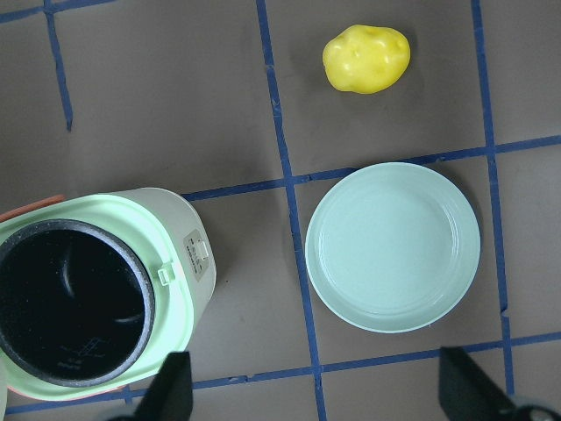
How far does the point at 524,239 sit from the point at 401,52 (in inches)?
10.62

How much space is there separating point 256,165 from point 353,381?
0.299 metres

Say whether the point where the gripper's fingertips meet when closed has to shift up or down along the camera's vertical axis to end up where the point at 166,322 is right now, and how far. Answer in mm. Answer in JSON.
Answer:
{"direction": "down", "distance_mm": 38}

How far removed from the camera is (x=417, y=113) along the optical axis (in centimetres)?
47.2

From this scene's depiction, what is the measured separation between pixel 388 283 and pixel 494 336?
0.501 ft

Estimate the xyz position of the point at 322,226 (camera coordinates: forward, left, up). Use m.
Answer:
(0.475, -0.043, -0.022)

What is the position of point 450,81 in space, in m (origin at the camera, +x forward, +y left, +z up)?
(0.467, -0.189, 0.146)

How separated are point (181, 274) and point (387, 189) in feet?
0.850

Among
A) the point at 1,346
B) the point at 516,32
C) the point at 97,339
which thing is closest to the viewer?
the point at 1,346

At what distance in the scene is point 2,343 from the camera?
0.338 metres

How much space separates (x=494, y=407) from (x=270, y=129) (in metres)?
0.403

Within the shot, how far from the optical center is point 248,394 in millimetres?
522

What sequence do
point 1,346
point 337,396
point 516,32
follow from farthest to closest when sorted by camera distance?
1. point 337,396
2. point 516,32
3. point 1,346

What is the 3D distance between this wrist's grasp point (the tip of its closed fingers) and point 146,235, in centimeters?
21.7

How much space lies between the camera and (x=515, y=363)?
19.99 inches

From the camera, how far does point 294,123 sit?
1.566 feet

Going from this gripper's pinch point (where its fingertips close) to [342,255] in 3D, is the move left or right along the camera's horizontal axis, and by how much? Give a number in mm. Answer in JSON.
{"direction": "right", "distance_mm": 57}

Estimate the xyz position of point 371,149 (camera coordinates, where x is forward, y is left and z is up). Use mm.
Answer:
(479, -101, 69)

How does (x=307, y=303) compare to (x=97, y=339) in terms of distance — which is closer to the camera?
(x=97, y=339)

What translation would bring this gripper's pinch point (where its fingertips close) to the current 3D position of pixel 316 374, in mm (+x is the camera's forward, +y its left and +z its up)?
(357, -28, -153)

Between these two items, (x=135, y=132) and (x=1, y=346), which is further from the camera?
(x=135, y=132)

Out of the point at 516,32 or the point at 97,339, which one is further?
the point at 516,32

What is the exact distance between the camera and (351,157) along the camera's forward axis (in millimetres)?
481

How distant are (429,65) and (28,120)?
478 millimetres

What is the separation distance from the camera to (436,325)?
1.655ft

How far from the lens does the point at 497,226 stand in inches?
19.16

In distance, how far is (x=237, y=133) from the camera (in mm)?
480
